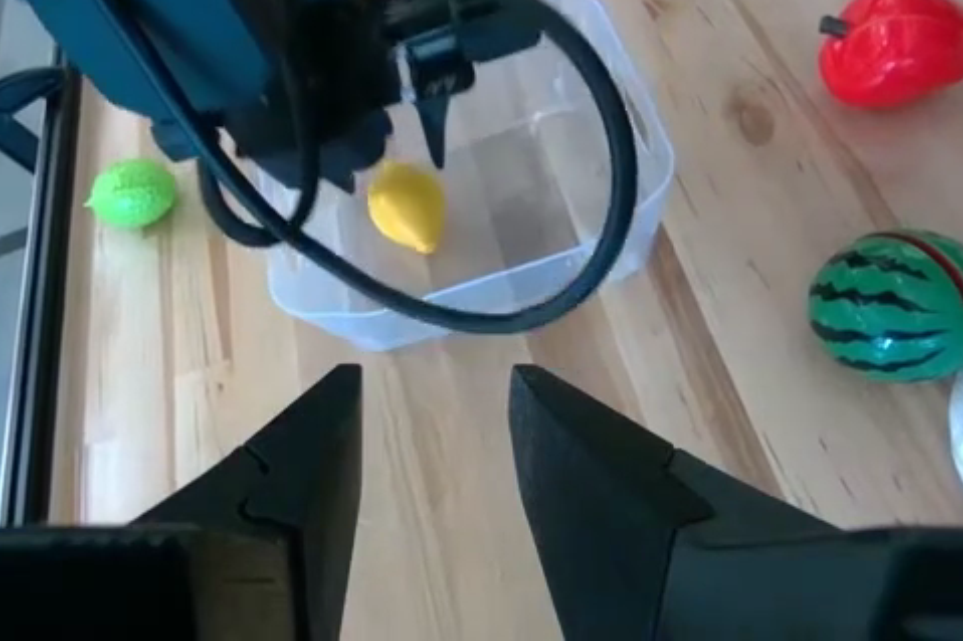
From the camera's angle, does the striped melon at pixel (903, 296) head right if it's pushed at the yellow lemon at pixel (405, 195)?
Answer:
No
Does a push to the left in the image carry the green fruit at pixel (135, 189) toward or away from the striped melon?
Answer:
Away from
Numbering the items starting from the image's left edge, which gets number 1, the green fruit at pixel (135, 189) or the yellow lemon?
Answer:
The green fruit
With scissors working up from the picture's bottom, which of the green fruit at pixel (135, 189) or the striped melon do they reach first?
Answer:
The striped melon
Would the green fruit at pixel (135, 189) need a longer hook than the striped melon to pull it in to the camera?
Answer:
Yes
